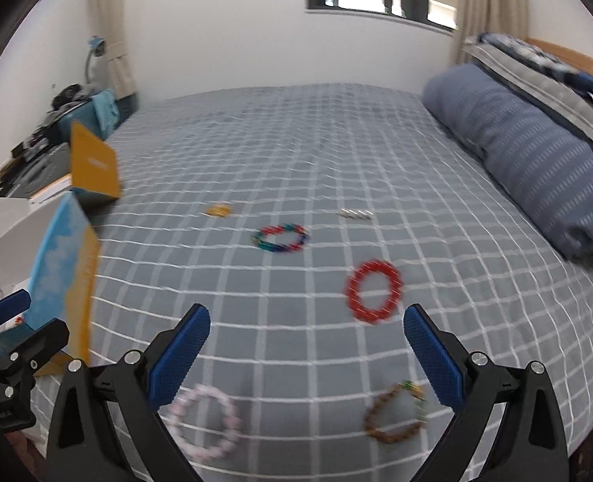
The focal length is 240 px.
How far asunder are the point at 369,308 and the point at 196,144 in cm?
65.8

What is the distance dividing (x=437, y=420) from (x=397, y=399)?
0.049 metres

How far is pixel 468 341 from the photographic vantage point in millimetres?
196

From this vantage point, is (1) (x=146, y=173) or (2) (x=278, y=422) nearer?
(2) (x=278, y=422)

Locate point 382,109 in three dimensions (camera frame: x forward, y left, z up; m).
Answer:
(0.774, -0.321, 0.501)

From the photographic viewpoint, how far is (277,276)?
0.901 feet

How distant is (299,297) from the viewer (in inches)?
9.99

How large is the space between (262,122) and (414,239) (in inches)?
25.14

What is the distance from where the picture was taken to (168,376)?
6.4 cm

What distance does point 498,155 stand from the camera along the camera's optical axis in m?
0.394

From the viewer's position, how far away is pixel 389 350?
0.676 ft

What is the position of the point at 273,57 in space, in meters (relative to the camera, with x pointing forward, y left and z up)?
(0.874, 0.121, 0.844)

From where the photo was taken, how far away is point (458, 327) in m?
0.210

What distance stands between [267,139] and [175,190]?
0.983 feet

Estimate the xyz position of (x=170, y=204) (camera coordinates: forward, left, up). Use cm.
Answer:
(40.2, 23.5, 6.8)

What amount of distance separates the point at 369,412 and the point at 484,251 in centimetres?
27.3

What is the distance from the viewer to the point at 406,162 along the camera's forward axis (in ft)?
1.648

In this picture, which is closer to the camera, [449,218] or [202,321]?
[202,321]

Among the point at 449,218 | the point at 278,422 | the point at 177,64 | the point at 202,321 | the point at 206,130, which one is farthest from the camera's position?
the point at 177,64

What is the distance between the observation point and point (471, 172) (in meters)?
0.482

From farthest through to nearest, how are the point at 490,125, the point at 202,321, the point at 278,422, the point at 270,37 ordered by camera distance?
the point at 270,37 → the point at 490,125 → the point at 278,422 → the point at 202,321

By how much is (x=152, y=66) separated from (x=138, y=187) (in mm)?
988

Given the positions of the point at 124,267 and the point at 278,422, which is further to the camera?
the point at 124,267
